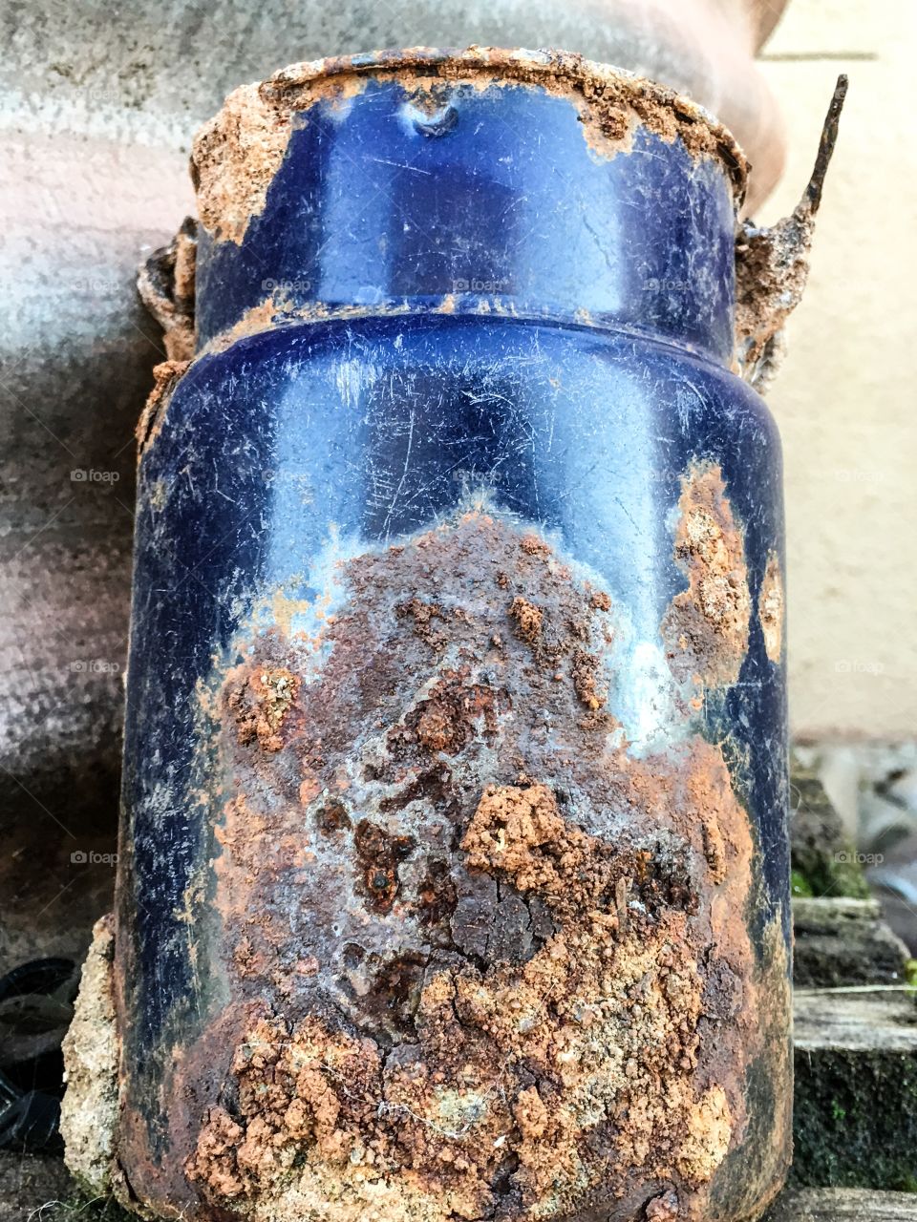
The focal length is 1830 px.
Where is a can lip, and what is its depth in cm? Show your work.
Position in the image: (522, 71)
Edge pixels: (262, 82), (732, 134)
Apparent span = √((732 − 262)² + (134 − 82)²) = 473 px
Actual span ≈ 8.9 cm
Depth = focal length × actual span / apparent span = 1830 × 8.9 / 473 = 34.4 cm
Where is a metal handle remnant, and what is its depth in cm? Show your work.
Position in the image: (778, 265)
Edge pixels: (746, 380), (842, 74)
Apparent span = √((842 − 746)² + (380 − 74)²) = 321 px
Actual span ≈ 6.9 cm
Depth = focal length × actual span / apparent span = 1830 × 6.9 / 321 = 39.3 cm
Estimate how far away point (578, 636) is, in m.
0.32
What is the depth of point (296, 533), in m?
0.33
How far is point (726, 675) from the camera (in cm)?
33.7
